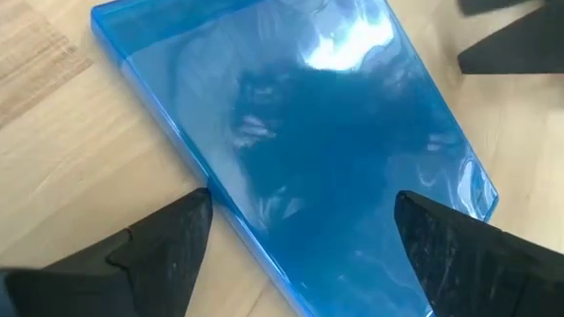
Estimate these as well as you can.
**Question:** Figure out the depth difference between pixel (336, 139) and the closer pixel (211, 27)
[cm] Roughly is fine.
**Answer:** Approximately 2 cm.

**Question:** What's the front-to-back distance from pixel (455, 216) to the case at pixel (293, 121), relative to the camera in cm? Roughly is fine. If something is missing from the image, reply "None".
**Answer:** Approximately 4 cm.

